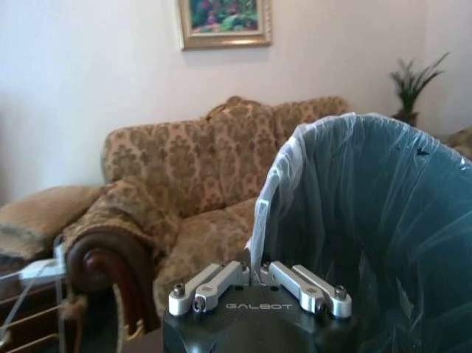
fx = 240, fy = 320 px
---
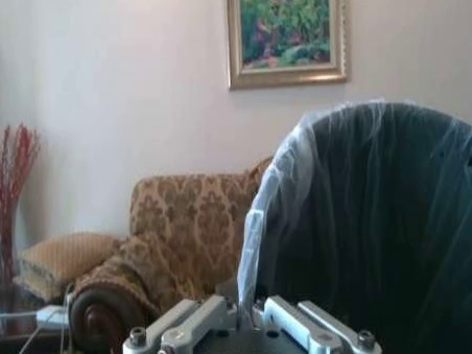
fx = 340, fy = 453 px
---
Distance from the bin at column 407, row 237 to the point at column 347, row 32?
2.25 m
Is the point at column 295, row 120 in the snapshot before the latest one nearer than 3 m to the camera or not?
yes
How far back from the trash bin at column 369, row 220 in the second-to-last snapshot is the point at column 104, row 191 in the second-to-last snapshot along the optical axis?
0.89 m
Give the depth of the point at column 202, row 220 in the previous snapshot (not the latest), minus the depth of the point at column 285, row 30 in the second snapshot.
-0.72 m
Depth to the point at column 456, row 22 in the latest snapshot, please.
2.34 m
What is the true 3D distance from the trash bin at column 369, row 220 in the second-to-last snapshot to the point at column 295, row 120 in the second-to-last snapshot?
1.73 m
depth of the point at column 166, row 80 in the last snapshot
2.20 m
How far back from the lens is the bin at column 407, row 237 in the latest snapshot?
0.26 m
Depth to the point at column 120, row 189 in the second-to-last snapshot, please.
1.17 m
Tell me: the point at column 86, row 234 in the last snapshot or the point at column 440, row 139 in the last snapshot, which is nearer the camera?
the point at column 440, row 139 in the last snapshot
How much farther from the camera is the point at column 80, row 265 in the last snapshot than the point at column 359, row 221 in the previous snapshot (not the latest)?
1.41 m
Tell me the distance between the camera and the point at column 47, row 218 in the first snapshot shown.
1.25 m
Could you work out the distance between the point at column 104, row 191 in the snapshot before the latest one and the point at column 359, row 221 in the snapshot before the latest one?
1.19 m
